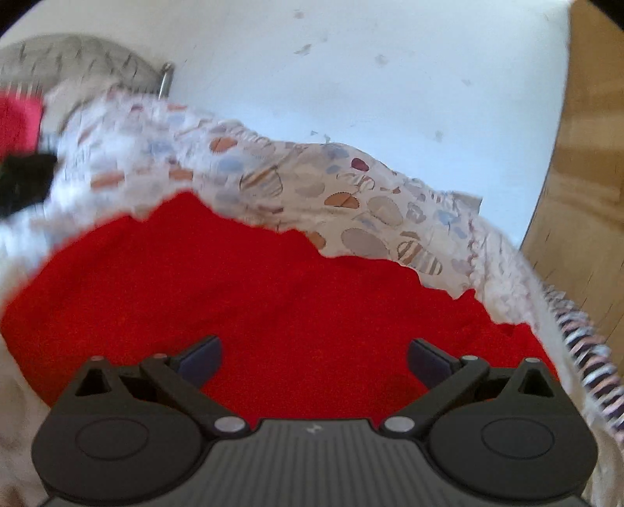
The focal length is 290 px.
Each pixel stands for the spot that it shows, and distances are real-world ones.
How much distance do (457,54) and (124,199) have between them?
5.009ft

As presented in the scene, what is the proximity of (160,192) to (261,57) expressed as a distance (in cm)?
136.3

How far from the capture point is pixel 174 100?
1.496m

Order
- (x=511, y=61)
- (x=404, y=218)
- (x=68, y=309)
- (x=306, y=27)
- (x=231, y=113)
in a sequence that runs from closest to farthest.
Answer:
(x=68, y=309), (x=404, y=218), (x=511, y=61), (x=306, y=27), (x=231, y=113)

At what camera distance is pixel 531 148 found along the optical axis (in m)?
1.047

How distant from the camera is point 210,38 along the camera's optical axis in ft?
4.170

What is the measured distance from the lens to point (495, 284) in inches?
15.60

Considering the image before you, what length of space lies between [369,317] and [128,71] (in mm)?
1890

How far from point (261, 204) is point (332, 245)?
0.143 metres

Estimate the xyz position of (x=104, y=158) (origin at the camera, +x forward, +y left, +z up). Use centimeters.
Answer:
(42.7, 41.8, 22.5)

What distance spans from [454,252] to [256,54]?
5.053 ft

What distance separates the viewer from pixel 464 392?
0.221ft

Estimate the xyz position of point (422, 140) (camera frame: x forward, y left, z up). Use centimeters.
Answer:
(122.9, -51.9, 63.6)

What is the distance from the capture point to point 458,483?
0.036 meters

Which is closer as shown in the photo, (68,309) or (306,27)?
(68,309)

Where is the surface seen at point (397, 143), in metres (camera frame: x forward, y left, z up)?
(1.271, -0.403, 0.627)

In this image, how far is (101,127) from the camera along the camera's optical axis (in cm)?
50.0

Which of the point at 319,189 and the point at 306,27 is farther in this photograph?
the point at 306,27

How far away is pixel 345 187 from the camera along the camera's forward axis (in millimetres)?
535

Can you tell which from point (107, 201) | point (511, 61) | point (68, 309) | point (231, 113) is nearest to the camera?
point (68, 309)

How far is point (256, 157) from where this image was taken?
0.550 m

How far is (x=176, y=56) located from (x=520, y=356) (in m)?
2.212

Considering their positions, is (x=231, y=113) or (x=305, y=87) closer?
(x=305, y=87)
